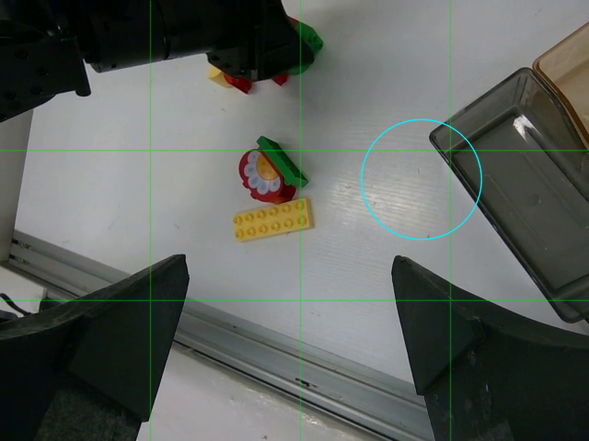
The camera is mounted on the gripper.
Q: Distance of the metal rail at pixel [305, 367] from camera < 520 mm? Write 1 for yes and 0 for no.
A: 1
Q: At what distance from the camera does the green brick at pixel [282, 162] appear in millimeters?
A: 369 mm
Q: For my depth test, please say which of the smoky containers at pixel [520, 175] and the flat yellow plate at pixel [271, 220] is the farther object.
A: the flat yellow plate
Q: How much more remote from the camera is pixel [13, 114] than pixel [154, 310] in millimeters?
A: 107 mm
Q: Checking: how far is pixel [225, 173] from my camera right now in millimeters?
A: 438 mm
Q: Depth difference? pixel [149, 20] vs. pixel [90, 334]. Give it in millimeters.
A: 163 mm
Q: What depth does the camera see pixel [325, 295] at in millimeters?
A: 373 mm
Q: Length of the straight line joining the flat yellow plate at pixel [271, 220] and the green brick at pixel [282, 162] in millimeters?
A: 66 mm
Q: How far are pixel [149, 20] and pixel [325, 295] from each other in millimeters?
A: 282 mm
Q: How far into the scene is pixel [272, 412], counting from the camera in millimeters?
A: 388 mm
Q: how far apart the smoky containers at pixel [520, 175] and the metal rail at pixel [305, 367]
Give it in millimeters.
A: 280 mm
